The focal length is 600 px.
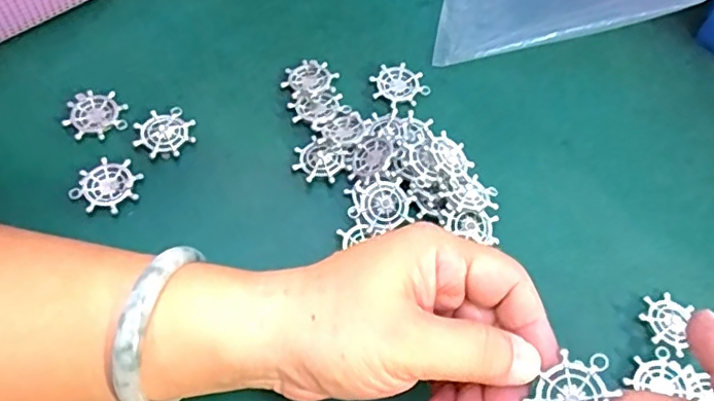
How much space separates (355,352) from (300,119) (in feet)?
0.57

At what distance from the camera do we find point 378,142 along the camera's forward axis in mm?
333

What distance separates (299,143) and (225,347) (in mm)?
150

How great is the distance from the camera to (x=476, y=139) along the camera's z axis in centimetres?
35.3

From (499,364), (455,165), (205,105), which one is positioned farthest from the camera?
(205,105)

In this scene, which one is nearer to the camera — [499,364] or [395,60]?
[499,364]

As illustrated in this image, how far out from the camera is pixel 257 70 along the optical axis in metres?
0.37

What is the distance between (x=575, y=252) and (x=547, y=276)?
2.2cm

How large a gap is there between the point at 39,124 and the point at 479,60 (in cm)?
26.0

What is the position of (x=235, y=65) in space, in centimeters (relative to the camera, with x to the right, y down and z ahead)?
(-7.5, -8.4, 36.8)

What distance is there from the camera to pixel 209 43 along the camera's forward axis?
37.2cm

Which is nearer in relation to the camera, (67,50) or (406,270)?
(406,270)

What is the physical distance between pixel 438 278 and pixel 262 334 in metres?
0.07

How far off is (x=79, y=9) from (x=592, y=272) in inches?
13.56

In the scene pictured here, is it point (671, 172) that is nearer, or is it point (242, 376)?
point (242, 376)

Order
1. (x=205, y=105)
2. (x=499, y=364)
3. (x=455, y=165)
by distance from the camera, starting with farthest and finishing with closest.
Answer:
(x=205, y=105) → (x=455, y=165) → (x=499, y=364)

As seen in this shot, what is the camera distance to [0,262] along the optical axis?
0.753 ft

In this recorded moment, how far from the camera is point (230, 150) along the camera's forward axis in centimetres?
33.8

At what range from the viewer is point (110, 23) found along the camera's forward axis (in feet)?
1.23

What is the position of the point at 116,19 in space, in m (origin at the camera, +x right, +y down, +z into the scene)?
(-0.152, -0.115, 0.378)

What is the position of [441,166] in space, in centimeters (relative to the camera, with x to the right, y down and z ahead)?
(4.4, -1.8, 31.2)

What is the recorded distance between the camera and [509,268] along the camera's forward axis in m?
0.23

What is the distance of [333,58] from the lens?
37.3cm
